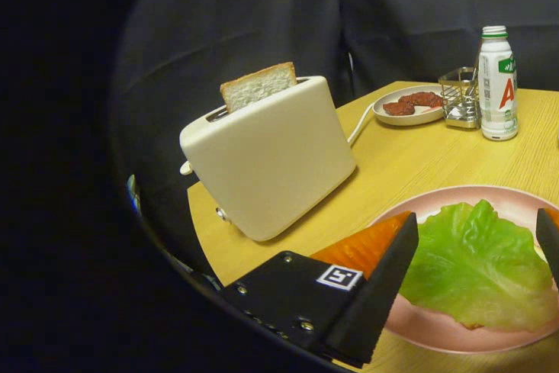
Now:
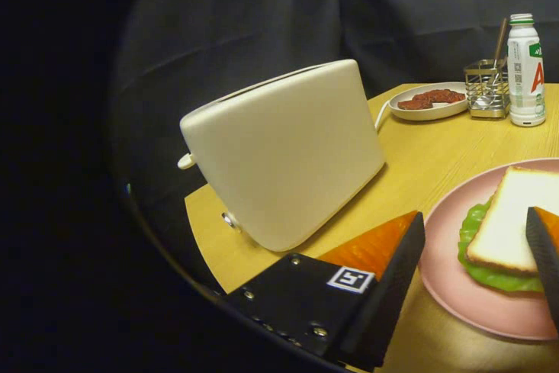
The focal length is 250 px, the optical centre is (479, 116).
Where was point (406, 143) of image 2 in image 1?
[381, 147]
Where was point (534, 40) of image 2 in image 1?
[505, 54]
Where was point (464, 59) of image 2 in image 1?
[454, 60]
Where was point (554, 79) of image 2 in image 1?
[544, 86]
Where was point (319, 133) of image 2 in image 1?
[291, 150]
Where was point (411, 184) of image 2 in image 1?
[376, 190]
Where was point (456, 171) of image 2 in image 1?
[415, 183]
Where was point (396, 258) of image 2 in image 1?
on the gripper
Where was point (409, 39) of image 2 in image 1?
[404, 37]
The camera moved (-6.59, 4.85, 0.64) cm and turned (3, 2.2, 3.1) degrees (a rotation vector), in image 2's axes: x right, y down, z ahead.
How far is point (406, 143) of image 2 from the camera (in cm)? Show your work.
Match in image 1: (381, 147)
Lens distortion: too large to triangulate
Estimated depth ≈ 40.1 cm
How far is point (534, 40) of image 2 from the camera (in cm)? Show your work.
Match in image 1: (505, 54)
Lens distortion: too large to triangulate
Estimated depth ≈ 37.3 cm
